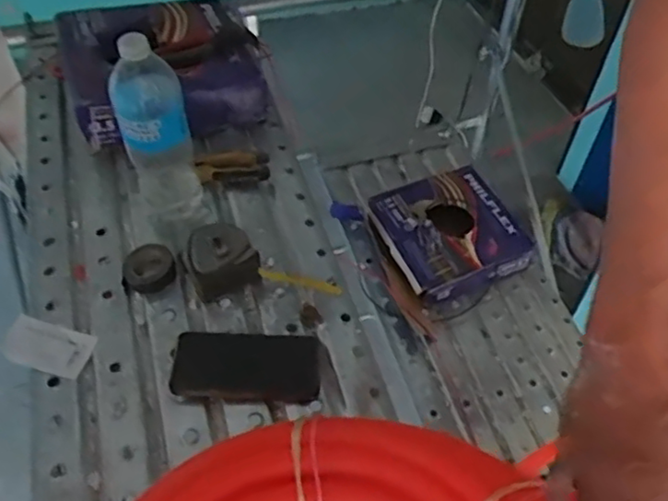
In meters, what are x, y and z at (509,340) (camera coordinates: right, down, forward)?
(0.341, 0.174, 1.251)

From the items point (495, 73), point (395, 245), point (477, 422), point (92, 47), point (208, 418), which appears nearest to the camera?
point (208, 418)

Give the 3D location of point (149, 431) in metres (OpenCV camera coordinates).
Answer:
(-0.191, 0.187, 0.668)

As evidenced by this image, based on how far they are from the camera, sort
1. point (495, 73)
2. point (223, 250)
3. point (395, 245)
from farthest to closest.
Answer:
point (495, 73) > point (395, 245) > point (223, 250)

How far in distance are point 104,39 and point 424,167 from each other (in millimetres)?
847

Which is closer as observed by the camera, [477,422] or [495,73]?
[477,422]

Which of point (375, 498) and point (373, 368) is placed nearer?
point (375, 498)

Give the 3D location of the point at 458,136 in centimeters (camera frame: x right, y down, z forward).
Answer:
(32.2, -29.5, 167.1)

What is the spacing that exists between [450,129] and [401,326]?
616 mm

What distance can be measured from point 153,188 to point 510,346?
739 millimetres

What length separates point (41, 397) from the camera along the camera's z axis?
0.695 metres

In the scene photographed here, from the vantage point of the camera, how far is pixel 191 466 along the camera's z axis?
1.585 feet

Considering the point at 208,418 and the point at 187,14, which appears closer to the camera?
the point at 208,418

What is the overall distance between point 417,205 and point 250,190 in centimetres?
52.9

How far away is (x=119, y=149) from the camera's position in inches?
36.75

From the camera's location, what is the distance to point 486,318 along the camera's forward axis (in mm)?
1271

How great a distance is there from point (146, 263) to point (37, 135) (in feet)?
1.000

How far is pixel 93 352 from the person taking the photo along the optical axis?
726 mm

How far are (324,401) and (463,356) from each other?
0.582 metres

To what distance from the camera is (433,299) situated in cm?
128.0

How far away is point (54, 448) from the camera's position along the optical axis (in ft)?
2.164

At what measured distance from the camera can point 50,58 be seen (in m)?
1.055

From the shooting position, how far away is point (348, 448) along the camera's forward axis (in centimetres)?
49.2
